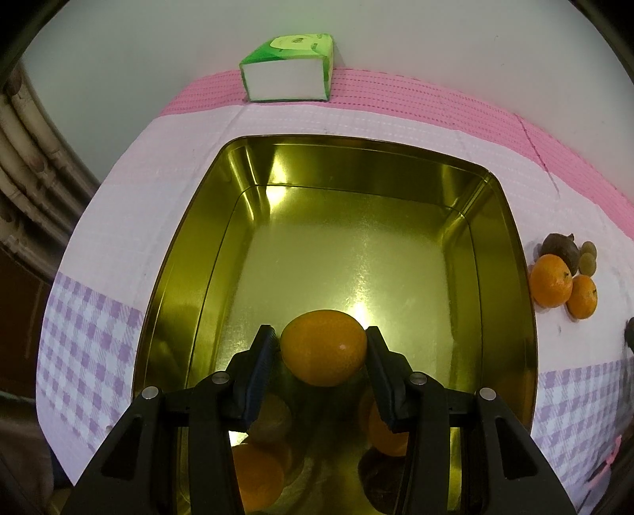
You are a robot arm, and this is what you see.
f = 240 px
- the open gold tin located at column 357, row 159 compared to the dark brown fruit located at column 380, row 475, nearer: dark brown fruit
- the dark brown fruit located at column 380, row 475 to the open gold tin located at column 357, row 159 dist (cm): 18.0
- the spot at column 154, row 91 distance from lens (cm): 31.3
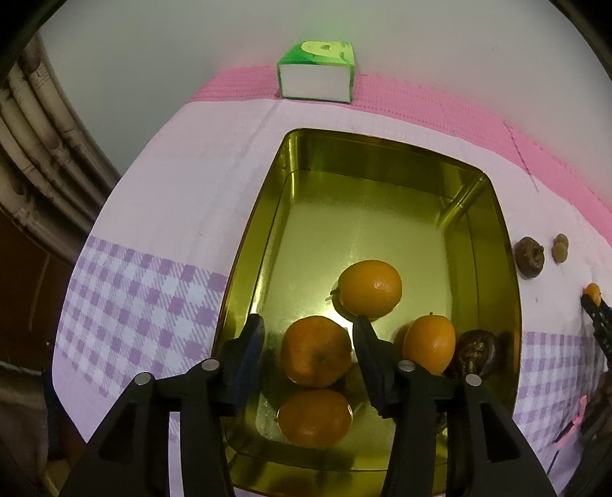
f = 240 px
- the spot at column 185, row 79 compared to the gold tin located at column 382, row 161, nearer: gold tin located at column 382, row 161
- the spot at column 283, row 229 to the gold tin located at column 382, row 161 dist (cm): 9.7
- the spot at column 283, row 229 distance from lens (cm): 17.4
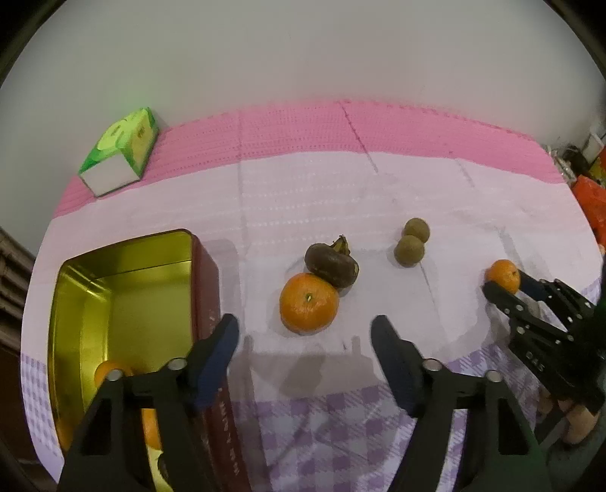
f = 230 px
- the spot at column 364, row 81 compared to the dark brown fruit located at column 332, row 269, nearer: dark brown fruit located at column 332, row 269
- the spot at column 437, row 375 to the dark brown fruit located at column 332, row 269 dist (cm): 10.0
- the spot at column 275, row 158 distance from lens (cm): 25.3
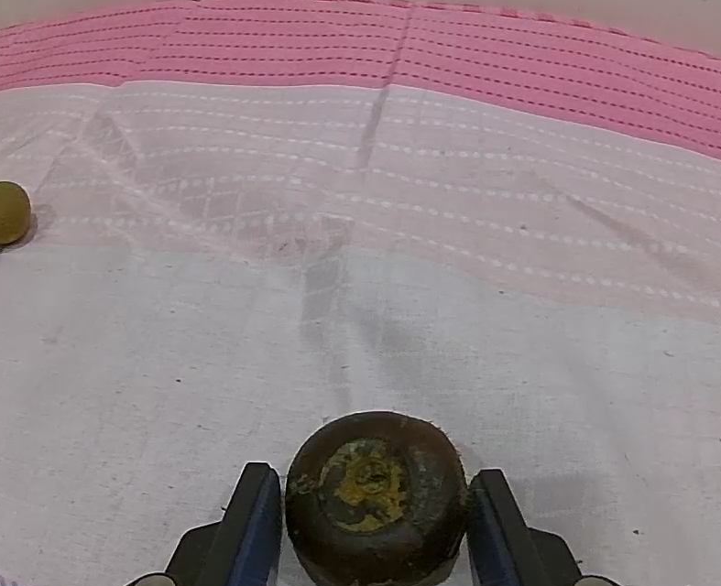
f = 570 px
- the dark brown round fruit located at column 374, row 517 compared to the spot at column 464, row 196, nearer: dark brown round fruit located at column 374, row 517
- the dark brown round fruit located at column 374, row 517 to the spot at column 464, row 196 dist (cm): 13.3
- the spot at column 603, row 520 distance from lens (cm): 11.8
